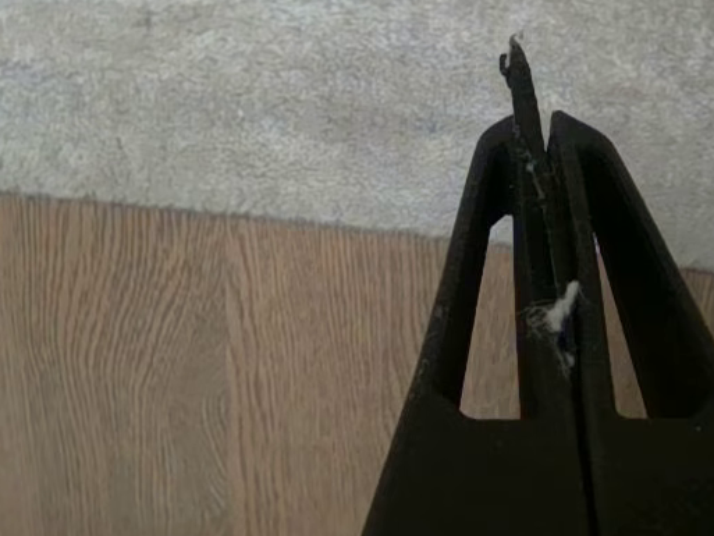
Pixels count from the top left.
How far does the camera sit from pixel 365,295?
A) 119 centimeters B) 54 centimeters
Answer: B
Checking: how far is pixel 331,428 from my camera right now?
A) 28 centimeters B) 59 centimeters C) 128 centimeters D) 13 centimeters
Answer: B
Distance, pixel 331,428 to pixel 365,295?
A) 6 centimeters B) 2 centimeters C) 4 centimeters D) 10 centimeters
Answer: D
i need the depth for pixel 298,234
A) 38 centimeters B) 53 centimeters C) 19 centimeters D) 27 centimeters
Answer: B
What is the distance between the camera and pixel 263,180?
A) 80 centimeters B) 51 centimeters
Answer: B
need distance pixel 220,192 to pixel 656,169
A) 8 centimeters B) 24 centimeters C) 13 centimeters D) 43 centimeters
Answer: B
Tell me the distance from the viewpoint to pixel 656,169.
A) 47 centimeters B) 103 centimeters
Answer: A
